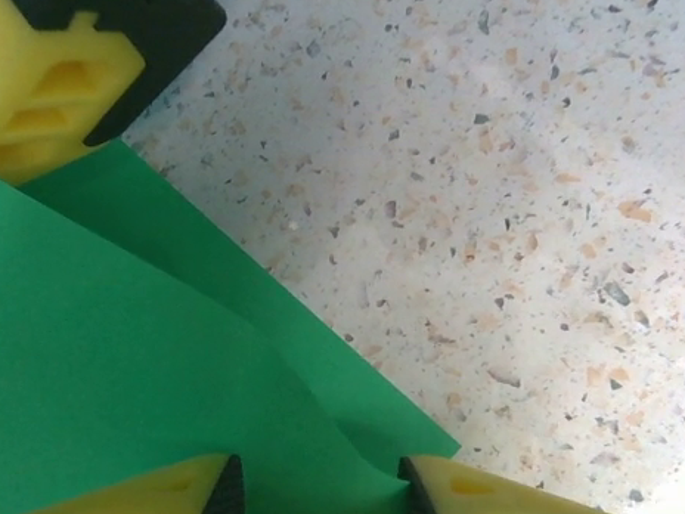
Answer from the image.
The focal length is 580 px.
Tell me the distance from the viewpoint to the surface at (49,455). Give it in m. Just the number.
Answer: 0.106
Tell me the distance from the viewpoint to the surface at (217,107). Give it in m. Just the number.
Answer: 0.129
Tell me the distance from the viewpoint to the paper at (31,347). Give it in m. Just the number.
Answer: 0.098
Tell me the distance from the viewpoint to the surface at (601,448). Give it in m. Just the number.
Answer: 0.108
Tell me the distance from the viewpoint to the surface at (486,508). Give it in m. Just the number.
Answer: 0.070
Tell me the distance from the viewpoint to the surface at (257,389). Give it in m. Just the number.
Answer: 0.094
